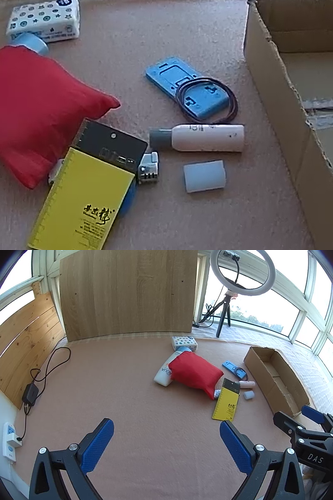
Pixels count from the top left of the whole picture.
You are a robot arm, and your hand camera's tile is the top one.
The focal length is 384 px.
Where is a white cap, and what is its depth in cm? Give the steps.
Pixel: (204, 176)
Endpoints: (183, 179), (225, 174)
Size in pixels = √((225 − 183)² + (179 − 174)²) = 42 px
Real size ≈ 3.0 cm
Depth = focal length × real size ÷ size in pixels = 384 × 3.0 ÷ 42 = 27.4 cm
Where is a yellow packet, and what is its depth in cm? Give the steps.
Pixel: (85, 209)
Endpoints: (54, 180), (122, 209)
Size in pixels = √((122 − 54)² + (209 − 180)²) = 74 px
Real size ≈ 5.1 cm
Depth = focal length × real size ÷ size in pixels = 384 × 5.1 ÷ 74 = 26.5 cm
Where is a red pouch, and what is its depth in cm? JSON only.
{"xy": [23, 110], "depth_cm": 26.3}
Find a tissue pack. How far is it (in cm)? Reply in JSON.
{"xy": [45, 20], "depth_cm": 36.8}
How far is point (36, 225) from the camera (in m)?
0.246
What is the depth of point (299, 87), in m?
0.319
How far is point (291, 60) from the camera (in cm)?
34.3
